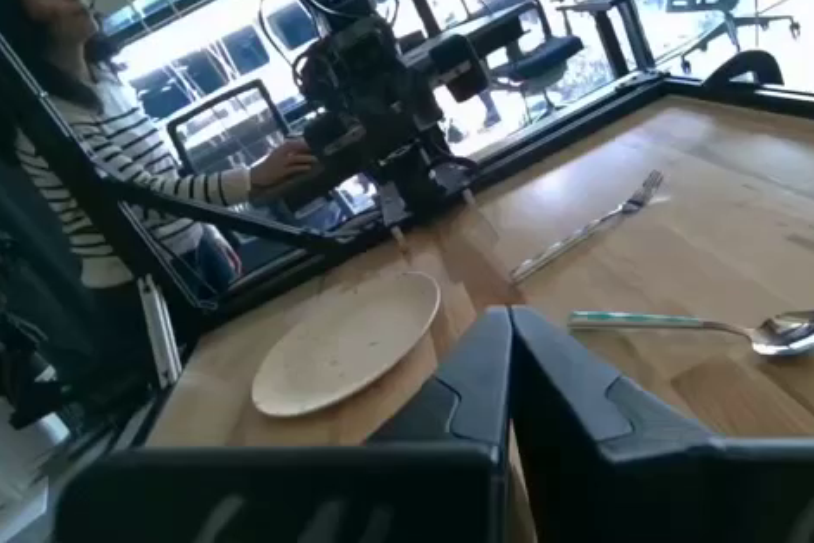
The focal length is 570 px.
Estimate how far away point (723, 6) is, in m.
3.441
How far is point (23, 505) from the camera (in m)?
2.360
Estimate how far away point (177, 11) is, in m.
3.260
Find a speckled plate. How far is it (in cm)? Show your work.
Location: (343, 346)
Endpoints: (255, 402), (436, 282)
Span in the image = sqrt((436 - 255)^2 + (402 - 282)^2) = 217 px
Real span ≈ 20.7 cm
Depth = focal length * real span / span in the image = 570 * 20.7 / 217 = 54.4 cm
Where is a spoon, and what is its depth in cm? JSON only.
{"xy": [792, 332], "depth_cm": 31.1}
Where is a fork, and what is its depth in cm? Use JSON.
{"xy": [631, 206], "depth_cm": 53.7}
